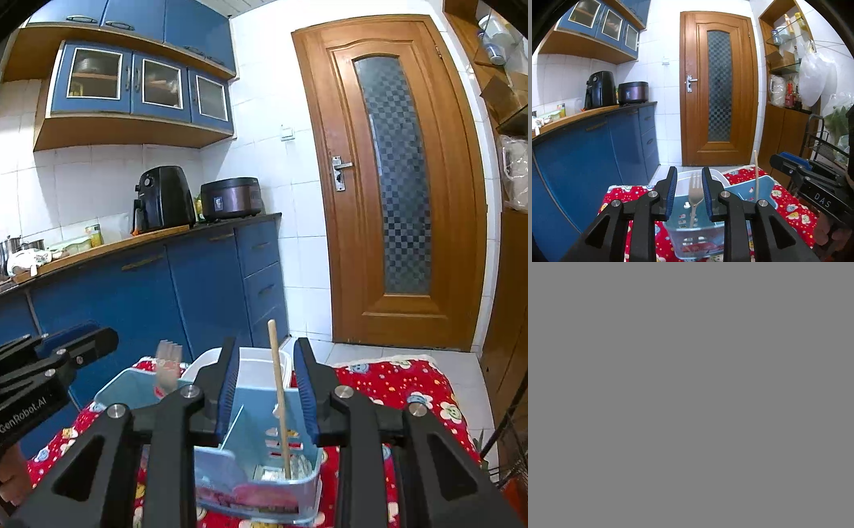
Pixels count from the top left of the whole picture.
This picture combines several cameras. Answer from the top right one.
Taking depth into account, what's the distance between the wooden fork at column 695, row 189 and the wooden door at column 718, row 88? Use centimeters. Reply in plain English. Straight-line distance, the wooden fork at column 695, row 189 to the wooden door at column 718, row 88: 123.0 centimeters.
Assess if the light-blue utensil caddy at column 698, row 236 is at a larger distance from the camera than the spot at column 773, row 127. no
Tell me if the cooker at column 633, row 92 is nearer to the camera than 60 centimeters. no
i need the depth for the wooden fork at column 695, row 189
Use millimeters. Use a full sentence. The z-distance from the camera to the wooden fork at column 695, row 189 is 173 millimeters.
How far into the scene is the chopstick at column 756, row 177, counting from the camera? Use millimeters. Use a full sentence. In this image, the depth of the chopstick at column 756, row 177 is roughly 190 millimeters.
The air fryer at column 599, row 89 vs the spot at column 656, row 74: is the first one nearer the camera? yes
